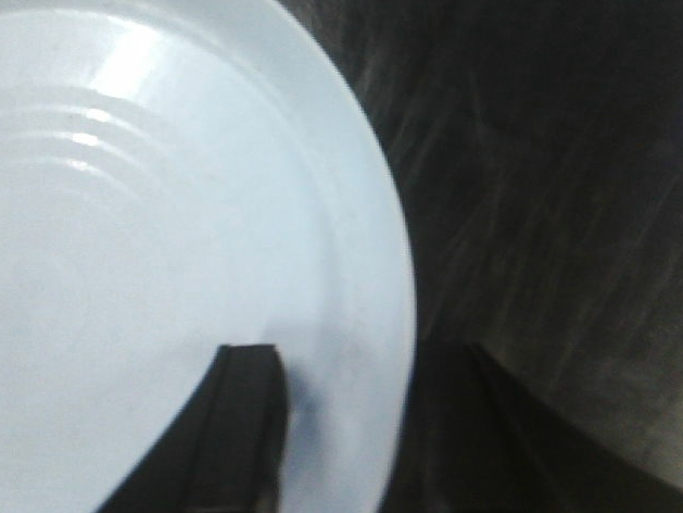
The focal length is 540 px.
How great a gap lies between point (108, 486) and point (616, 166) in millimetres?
150

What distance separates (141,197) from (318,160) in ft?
0.157

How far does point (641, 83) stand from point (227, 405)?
0.132 meters

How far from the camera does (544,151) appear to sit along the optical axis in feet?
0.477

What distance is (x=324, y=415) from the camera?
0.410ft

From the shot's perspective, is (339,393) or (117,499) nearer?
(117,499)

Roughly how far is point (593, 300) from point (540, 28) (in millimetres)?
74

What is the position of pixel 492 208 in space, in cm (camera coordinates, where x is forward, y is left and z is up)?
(14.6, -4.1, 1.3)

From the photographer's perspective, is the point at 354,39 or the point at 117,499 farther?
the point at 354,39

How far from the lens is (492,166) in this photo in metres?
0.146

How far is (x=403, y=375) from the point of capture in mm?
118

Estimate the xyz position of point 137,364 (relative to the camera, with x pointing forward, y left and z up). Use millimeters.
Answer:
(135, 50, -27)

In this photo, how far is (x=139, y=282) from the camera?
138 mm

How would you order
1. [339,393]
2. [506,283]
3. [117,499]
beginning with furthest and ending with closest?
[506,283] → [339,393] → [117,499]

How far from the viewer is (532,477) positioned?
0.232 feet

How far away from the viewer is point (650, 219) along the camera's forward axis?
0.143 m

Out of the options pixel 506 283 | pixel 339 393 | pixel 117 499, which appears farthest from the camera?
pixel 506 283

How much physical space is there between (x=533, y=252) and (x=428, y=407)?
70 millimetres

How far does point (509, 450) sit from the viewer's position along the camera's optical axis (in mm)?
77

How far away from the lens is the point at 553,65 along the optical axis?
14.5 cm

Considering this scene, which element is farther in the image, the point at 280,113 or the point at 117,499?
the point at 280,113

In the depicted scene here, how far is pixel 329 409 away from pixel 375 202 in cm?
4.8

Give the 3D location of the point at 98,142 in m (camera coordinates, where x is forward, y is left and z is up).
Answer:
(0.144, 0.064, 0.030)
